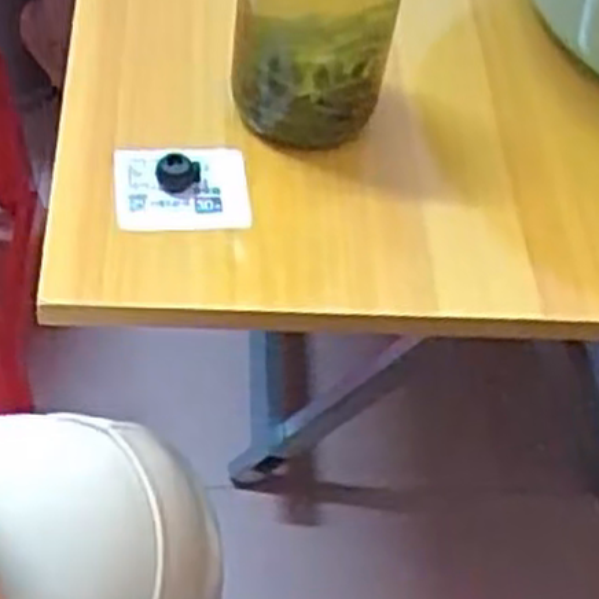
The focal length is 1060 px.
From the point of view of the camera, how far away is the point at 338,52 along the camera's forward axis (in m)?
0.478

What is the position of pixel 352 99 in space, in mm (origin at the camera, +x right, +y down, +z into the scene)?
(25, -92, 489)

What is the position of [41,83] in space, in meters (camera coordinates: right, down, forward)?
(-0.273, -0.230, 1.131)

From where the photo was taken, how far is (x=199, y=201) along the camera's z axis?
47.6 centimetres

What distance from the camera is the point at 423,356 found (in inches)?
34.93

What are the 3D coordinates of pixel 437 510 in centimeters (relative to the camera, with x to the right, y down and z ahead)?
(12.8, 19.5, 97.7)

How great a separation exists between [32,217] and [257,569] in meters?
0.398

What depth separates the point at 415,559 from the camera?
981mm

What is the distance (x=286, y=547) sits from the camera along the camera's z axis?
37.44 inches

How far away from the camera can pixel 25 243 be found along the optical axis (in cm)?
112.3

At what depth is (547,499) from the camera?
3.262ft

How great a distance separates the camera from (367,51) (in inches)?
18.63

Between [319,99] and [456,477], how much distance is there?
22.25 inches

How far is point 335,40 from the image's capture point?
0.482 m
